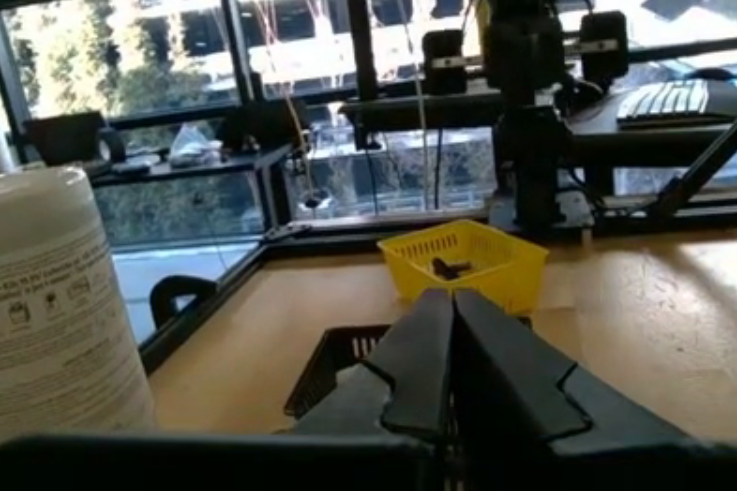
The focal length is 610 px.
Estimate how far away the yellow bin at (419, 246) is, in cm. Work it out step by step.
Physical size ≈ 15.7 cm
Edge pixels: (385, 253), (540, 274)
Apparent size = √((540 - 385)² + (274 - 253)²) = 156 px
Depth = focal length · physical size / apparent size = 610 · 15.7 / 156 = 61.4 cm
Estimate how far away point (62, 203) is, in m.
0.322
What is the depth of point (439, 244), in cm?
67.2
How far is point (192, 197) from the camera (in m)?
3.510
